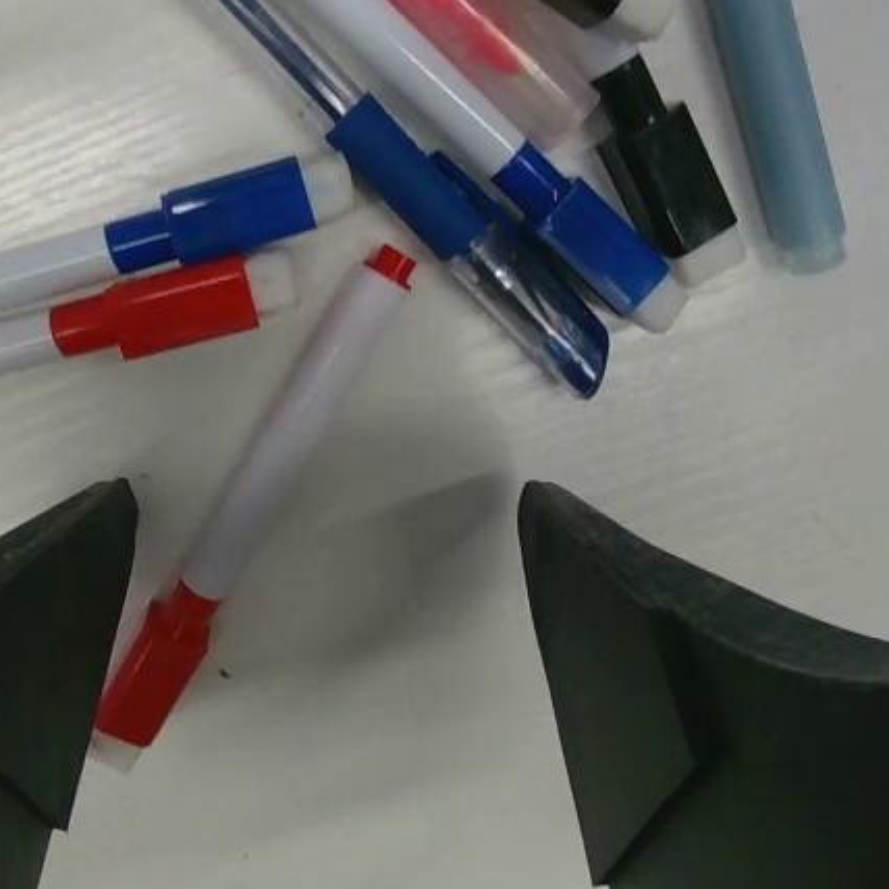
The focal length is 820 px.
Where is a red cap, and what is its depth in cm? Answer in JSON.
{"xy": [169, 651], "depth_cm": 15.2}
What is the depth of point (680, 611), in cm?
8.5
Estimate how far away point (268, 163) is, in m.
0.127
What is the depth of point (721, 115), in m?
0.140
